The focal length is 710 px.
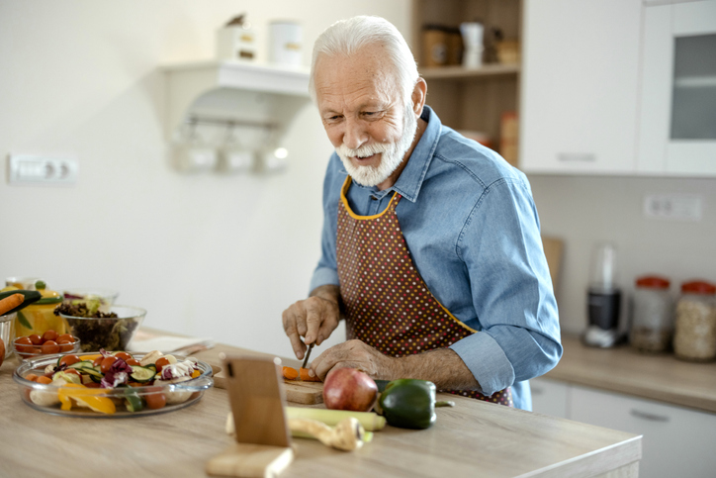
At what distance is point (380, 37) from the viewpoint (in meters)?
1.28

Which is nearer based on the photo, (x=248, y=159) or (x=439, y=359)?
(x=439, y=359)

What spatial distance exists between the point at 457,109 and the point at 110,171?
5.15ft

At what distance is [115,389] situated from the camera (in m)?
1.03

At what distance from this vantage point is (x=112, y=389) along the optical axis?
103 centimetres

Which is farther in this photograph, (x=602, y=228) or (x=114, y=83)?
(x=602, y=228)

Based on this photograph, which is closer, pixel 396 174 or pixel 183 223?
pixel 396 174

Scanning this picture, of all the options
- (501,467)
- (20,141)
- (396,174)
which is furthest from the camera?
(20,141)

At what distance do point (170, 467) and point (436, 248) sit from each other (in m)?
0.65

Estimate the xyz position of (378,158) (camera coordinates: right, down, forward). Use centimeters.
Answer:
(4, -15, 135)

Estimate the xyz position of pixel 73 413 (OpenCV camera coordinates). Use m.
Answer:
(-0.41, 0.25, 1.02)

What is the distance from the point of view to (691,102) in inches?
85.4

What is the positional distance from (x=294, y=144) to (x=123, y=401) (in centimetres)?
167

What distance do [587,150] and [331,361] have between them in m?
1.52

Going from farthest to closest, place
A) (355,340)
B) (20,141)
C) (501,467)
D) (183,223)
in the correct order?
(183,223) → (20,141) → (355,340) → (501,467)

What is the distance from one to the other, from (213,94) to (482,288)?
1353mm

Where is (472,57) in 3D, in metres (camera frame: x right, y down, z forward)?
(0.45, -0.71, 2.77)

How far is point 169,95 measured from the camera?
223cm

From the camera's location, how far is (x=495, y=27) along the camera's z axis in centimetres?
294

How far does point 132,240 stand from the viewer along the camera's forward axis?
7.11ft

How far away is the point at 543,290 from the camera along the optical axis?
4.00ft

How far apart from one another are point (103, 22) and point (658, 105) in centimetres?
168

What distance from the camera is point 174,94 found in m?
2.21
